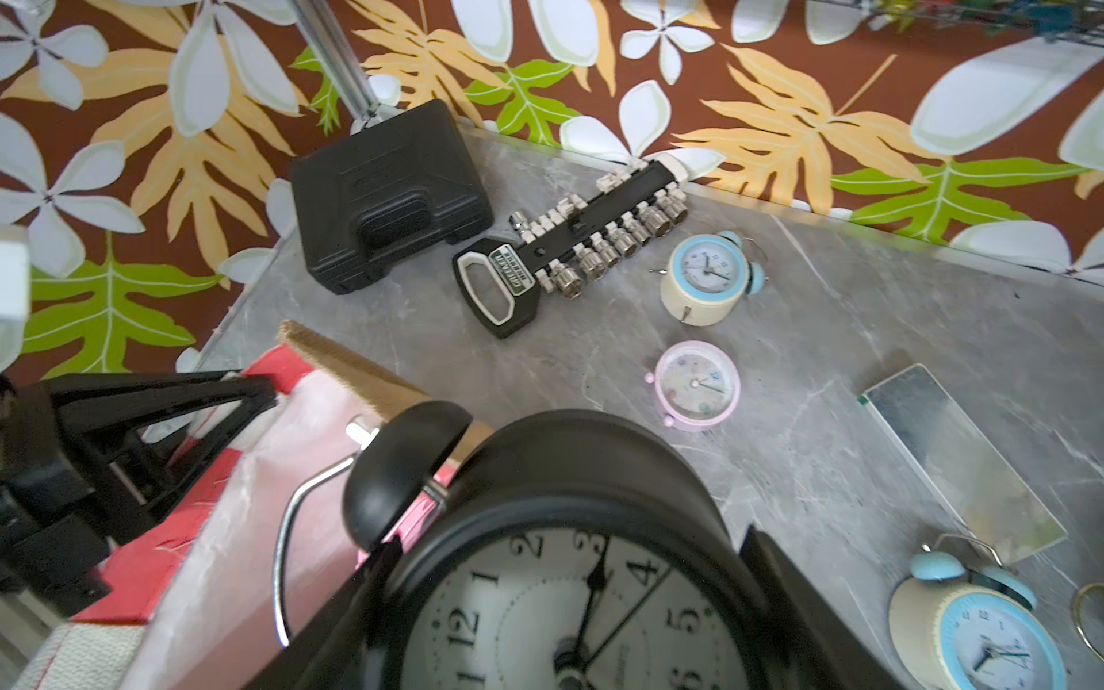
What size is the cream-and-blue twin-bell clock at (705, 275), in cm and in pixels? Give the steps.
Physical span ≈ 8.5 cm
Edges: (680, 243), (731, 309)
Span in pixels = √((731 − 680)² + (309 − 243)²) = 83 px
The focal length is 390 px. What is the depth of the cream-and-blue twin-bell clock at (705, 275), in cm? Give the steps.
Distance = focal length × physical span / span in pixels = 390 × 8.5 / 83 = 39.9 cm
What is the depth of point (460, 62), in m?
0.53
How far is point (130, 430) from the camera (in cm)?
17.5
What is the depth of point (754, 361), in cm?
42.6
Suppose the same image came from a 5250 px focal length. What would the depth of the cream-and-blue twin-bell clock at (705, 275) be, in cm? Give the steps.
Distance = focal length × physical span / span in pixels = 5250 × 8.5 / 83 = 537.7 cm
